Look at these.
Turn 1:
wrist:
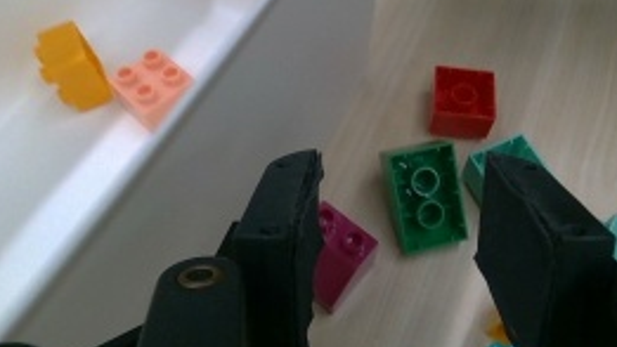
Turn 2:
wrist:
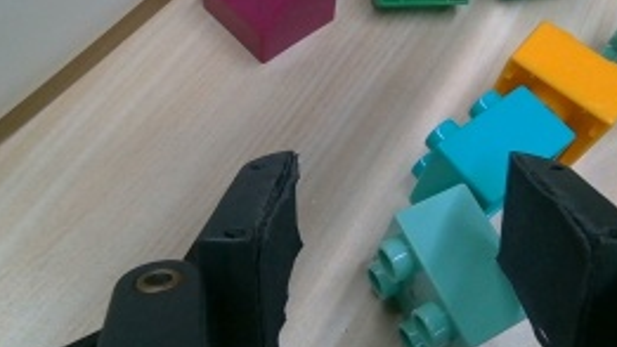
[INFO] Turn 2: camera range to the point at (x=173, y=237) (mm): 139
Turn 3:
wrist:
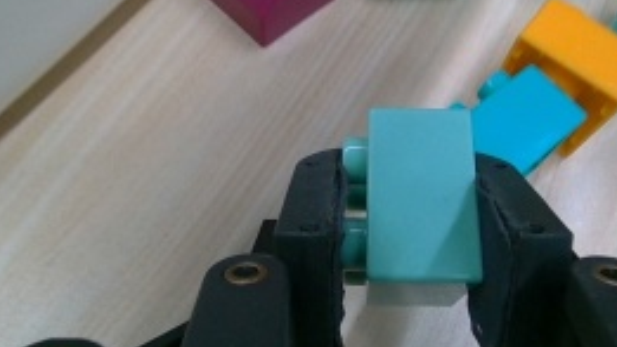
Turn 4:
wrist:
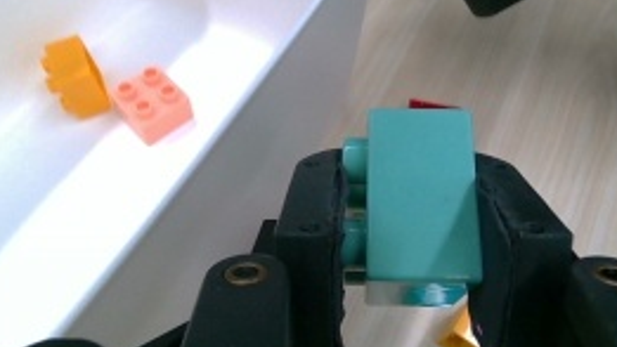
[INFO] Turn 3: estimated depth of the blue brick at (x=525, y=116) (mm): 118
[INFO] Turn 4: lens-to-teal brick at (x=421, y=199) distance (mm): 94
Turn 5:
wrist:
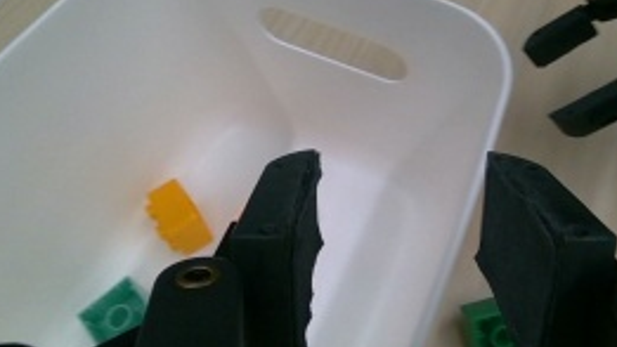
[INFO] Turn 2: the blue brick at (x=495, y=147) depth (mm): 119
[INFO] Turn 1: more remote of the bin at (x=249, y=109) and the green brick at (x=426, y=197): green brick
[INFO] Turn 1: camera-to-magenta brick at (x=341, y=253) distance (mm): 216
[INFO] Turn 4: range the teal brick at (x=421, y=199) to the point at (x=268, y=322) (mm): 43
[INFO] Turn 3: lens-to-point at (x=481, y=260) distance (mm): 86
